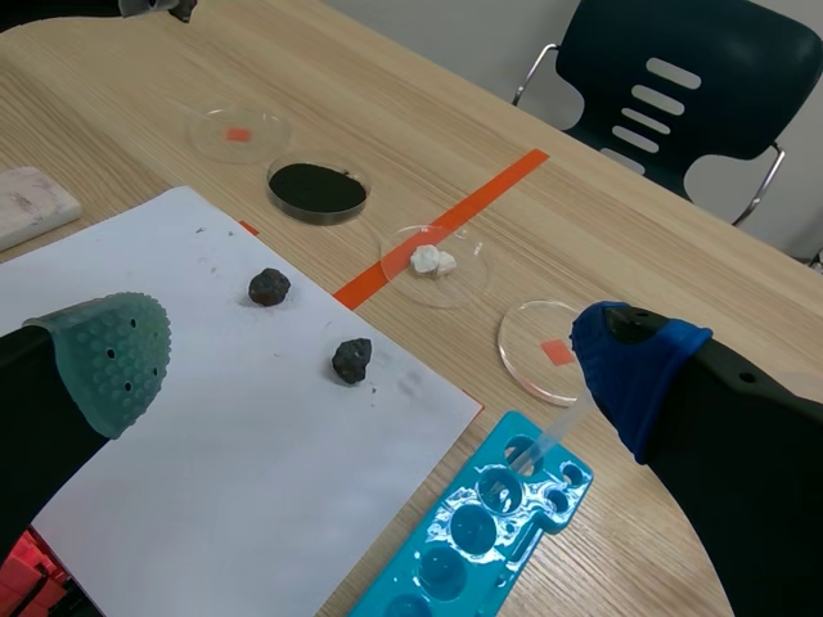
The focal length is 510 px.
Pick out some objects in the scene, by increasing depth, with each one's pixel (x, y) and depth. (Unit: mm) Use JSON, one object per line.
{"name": "blue plastic tray", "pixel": [467, 553], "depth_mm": 255}
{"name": "white paper sheet", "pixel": [283, 432], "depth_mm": 295}
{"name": "black rock", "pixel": [350, 360], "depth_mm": 315}
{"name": "black rock", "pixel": [270, 287], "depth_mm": 341}
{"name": "clear petri dish", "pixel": [534, 342], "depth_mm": 375}
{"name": "white chunk", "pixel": [426, 259], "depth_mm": 393}
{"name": "white chunk", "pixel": [446, 262], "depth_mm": 398}
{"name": "clear petri dish", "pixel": [471, 277], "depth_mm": 408}
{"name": "dark green powder", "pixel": [306, 187], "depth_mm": 434}
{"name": "clear petri dish", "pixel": [314, 188], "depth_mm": 435}
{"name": "clear petri dish", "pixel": [237, 135], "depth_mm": 467}
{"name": "dark green chair", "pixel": [664, 86], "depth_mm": 1003}

